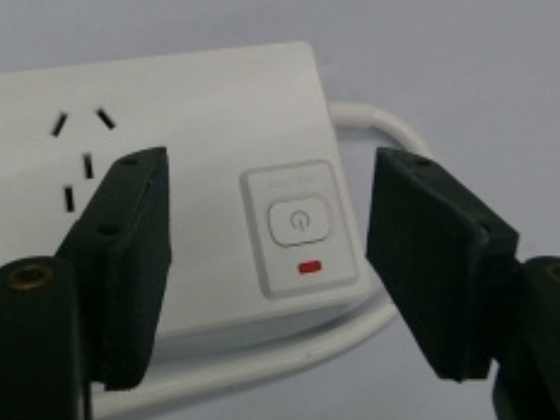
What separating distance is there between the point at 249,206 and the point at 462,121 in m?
0.10

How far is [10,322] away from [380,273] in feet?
0.23

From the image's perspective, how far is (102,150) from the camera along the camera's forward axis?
15.0 cm

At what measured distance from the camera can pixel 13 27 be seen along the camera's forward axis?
178mm

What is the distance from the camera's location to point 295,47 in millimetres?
171

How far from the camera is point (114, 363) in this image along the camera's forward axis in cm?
7.7

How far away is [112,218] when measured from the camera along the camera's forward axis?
8.2 cm

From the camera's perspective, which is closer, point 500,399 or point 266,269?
point 500,399

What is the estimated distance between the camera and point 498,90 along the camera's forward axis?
21.1 centimetres

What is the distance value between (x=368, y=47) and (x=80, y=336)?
0.17 meters

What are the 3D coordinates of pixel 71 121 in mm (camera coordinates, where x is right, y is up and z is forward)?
(-62, 26, 150)

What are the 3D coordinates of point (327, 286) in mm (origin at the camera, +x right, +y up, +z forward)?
(13, -22, 154)

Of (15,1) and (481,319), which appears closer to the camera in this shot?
(481,319)

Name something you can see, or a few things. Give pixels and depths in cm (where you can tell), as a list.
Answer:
- stiff cable (370, 117)
- power strip (27, 199): 14.3 cm

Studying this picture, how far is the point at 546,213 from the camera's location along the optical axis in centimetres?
20.3

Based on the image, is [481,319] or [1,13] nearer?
[481,319]

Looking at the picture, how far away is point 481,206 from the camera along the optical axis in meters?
0.09

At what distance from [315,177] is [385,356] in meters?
0.07
